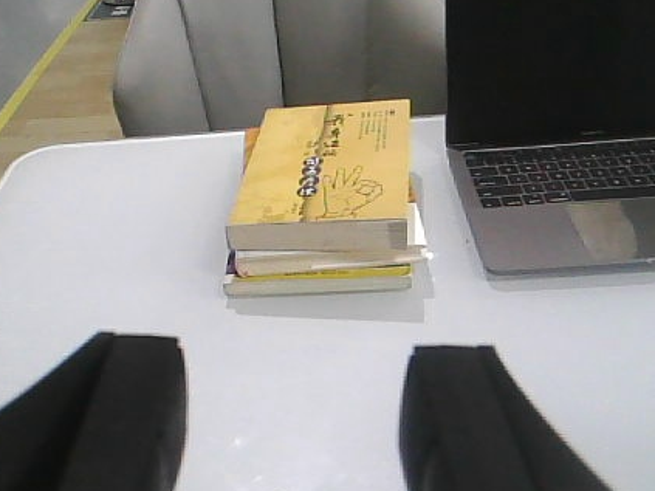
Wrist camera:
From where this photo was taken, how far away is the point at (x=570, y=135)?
78.6 centimeters
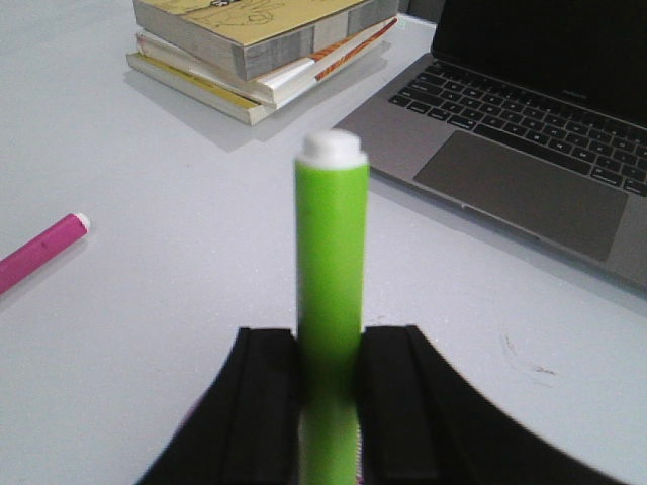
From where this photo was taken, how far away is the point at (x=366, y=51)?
52.0 centimeters
